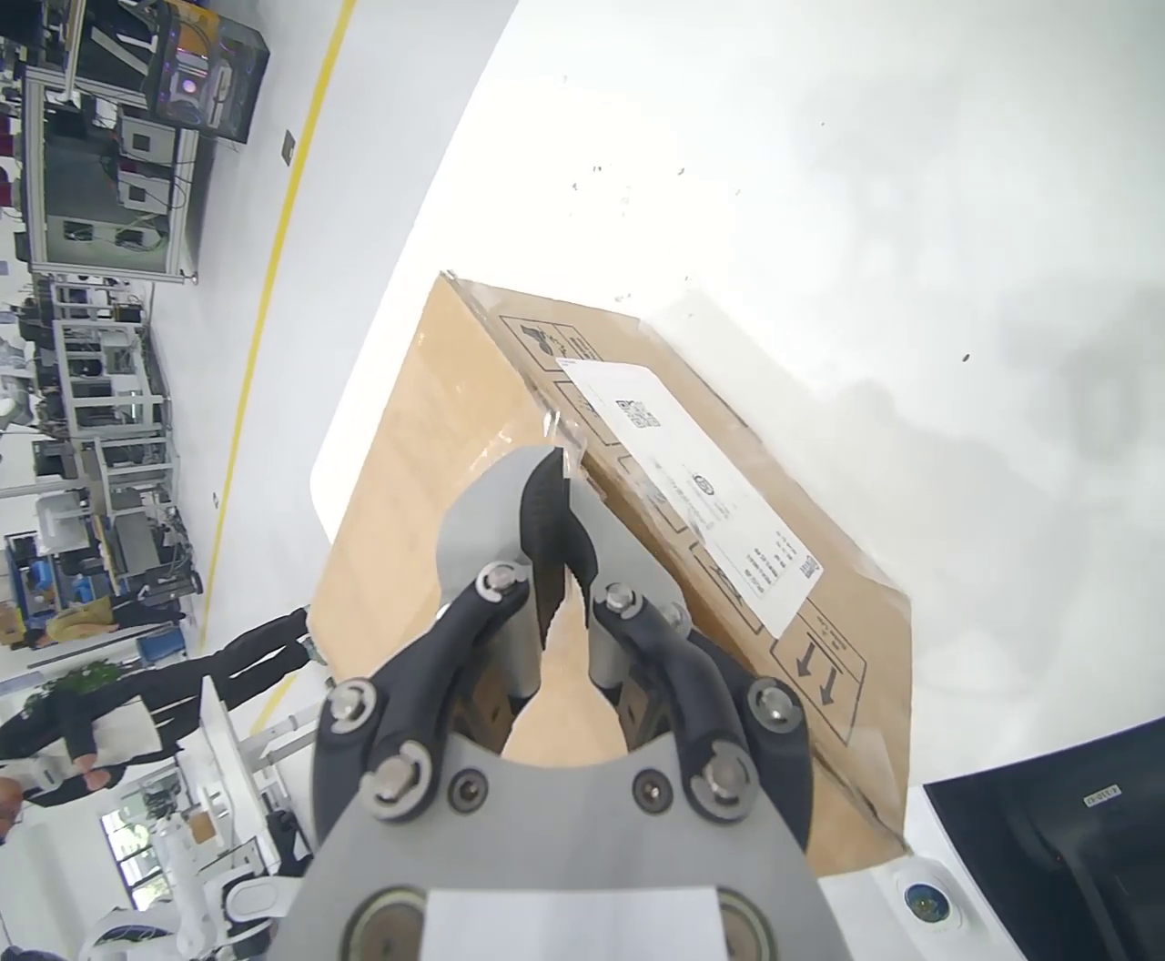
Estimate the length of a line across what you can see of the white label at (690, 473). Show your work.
Real size ≈ 13.0 cm
Edges: (597, 361), (801, 605)
Apparent size = √((801 − 597)² + (605 − 361)²) = 318 px
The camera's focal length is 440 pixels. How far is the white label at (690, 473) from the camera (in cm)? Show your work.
Distance from the camera = focal length × real size ÷ apparent size = 440 × 13.0 ÷ 318 = 18.0 cm
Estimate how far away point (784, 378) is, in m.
0.256
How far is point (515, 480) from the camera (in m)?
0.114
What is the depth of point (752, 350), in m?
0.263
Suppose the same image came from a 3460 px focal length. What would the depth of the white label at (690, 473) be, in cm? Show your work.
Distance from the camera = focal length × real size ÷ apparent size = 3460 × 13.0 ÷ 318 = 141.4 cm
